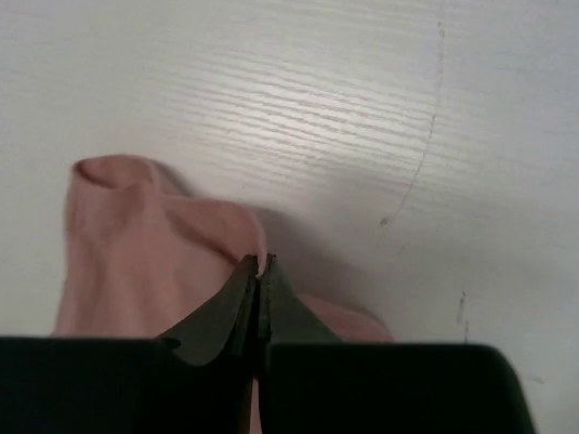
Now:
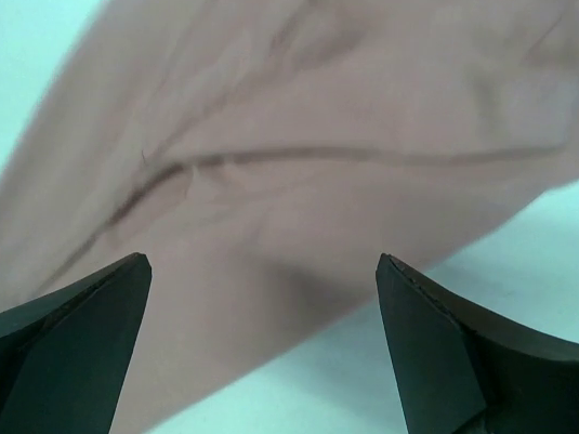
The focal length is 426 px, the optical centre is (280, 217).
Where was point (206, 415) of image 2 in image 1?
out of view
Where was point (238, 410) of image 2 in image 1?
out of view
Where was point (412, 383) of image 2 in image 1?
on the gripper
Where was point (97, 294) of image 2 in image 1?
on the gripper
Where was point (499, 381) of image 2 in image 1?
on the gripper
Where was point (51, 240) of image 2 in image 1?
out of view
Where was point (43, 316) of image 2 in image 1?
on the gripper
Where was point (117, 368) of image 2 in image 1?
on the gripper
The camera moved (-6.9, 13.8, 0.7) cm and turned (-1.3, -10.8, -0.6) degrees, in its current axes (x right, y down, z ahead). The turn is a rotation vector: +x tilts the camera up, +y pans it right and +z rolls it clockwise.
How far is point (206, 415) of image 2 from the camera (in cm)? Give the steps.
In image 1: out of view, so can't triangulate
Depth by eye: about 28.0 cm
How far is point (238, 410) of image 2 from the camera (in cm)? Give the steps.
In image 1: out of view, so can't triangulate
Depth by eye: about 27.1 cm
